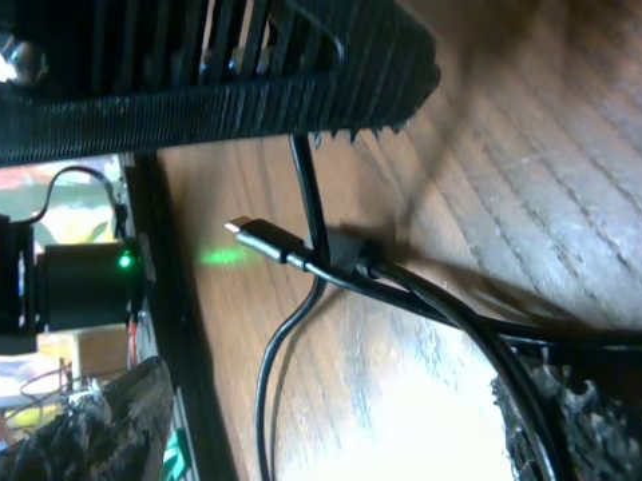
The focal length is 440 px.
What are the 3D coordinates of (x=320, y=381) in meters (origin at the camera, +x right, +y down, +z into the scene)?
(0.000, 0.053, 0.164)

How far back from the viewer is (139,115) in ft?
0.230

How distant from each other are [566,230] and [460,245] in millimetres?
26

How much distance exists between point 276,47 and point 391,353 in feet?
0.306

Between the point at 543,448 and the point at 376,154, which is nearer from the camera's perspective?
the point at 543,448

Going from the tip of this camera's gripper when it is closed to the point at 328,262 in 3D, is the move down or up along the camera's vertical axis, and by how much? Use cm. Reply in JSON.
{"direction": "up", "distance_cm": 2.8}

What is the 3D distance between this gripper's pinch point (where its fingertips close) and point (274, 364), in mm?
107

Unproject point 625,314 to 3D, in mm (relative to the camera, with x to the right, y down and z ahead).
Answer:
(54, 13, 75)

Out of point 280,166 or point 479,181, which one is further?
point 280,166

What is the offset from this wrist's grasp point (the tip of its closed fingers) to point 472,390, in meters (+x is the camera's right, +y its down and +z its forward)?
(0.036, 0.002, 0.009)

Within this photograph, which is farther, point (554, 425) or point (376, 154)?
point (376, 154)

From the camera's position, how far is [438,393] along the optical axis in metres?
0.113

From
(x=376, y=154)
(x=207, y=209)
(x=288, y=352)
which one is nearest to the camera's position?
(x=376, y=154)

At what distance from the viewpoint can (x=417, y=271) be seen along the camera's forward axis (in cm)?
11.8

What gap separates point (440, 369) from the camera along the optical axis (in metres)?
0.112

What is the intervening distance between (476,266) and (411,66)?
0.051 metres

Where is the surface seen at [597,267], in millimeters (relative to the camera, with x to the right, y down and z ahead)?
(51, 5, 79)

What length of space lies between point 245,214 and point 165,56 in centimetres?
15.5

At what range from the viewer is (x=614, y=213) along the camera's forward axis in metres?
0.076

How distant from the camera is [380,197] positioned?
0.430ft

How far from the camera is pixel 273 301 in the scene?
7.72 inches

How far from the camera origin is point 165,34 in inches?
2.56

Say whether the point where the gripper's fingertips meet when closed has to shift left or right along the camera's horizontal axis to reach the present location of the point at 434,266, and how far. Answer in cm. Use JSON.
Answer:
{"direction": "right", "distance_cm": 2.9}

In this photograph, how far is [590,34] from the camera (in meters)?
0.079

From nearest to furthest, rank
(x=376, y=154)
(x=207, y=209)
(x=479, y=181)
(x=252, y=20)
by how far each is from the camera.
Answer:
(x=252, y=20) → (x=479, y=181) → (x=376, y=154) → (x=207, y=209)

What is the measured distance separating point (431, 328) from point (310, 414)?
79 millimetres

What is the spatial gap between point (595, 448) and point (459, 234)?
5.5 cm
